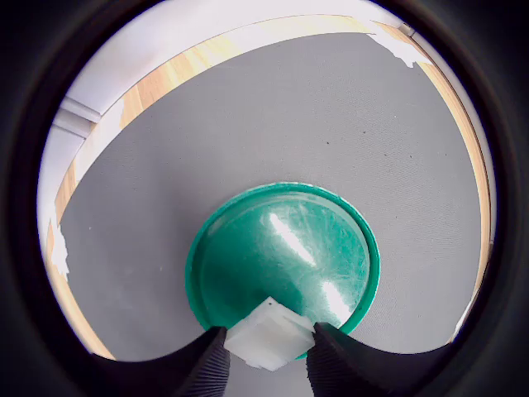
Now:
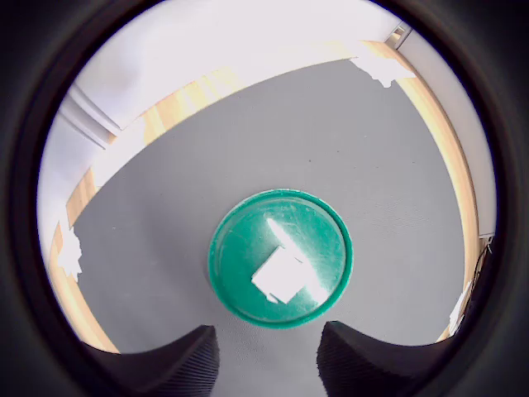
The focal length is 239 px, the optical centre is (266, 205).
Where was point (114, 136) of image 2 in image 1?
[95, 124]
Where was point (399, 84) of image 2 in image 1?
[421, 67]
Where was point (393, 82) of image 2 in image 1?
[415, 64]
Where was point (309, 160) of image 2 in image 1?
[327, 142]
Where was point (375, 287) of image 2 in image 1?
[398, 307]
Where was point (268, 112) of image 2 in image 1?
[271, 79]
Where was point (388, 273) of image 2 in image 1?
[414, 290]
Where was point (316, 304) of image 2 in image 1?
hidden
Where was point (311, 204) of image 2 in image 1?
[329, 204]
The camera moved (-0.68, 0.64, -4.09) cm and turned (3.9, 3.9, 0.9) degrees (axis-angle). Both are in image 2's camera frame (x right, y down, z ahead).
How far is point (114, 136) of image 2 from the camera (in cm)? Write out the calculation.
Match in image 1: (95, 124)
Lens distortion: too large to triangulate
Depth ≈ 13.6 cm
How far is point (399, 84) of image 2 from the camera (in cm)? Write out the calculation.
Match in image 1: (421, 67)
Lens distortion: too large to triangulate
Depth ≈ 16.3 cm
